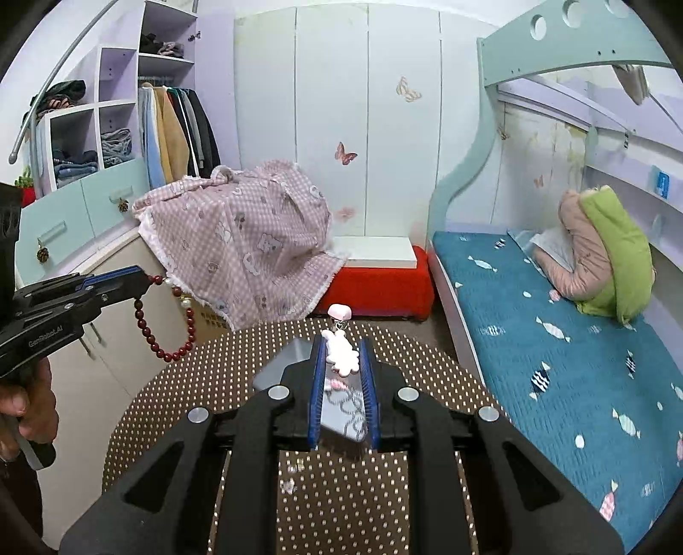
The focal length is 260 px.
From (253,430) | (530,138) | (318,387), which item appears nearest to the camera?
(253,430)

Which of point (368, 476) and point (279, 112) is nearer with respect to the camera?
point (368, 476)

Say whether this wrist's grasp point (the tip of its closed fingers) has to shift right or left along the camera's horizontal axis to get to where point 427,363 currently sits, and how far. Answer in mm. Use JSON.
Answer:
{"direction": "right", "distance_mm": 129}

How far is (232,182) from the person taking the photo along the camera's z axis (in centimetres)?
109.9

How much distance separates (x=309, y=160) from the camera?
4.499 feet

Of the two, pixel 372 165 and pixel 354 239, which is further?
pixel 354 239

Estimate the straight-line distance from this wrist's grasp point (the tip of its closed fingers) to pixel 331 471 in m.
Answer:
0.209

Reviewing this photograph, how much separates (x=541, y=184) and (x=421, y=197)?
2.700 ft

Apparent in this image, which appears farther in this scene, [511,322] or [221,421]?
[511,322]

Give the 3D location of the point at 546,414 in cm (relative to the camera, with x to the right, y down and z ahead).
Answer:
(55.7, 36.9, 48.1)

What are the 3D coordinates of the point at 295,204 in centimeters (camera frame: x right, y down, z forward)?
(-20.6, -33.5, 115.5)

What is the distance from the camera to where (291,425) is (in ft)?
0.220

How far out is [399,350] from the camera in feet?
1.299

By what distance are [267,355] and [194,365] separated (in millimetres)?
128

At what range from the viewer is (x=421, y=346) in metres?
0.397

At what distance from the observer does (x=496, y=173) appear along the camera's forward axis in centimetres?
125.8

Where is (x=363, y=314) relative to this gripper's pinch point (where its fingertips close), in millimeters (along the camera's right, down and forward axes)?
(122, 163, 1310)

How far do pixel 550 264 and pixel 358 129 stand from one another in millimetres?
1214

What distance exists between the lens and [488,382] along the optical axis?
0.637 m

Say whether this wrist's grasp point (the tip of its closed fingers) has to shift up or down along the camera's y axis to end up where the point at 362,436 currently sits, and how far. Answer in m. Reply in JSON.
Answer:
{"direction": "down", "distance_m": 0.112}

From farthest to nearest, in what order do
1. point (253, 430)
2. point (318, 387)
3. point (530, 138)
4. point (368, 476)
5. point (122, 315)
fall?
point (530, 138)
point (122, 315)
point (368, 476)
point (318, 387)
point (253, 430)

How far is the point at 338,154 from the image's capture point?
1342mm

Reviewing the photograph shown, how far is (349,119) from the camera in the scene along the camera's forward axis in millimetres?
1231

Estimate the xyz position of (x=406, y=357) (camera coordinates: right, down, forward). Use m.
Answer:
(0.100, 0.120, 0.381)

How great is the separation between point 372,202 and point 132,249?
4.093ft

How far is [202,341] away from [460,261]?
1345mm

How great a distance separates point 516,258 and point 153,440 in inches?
61.68
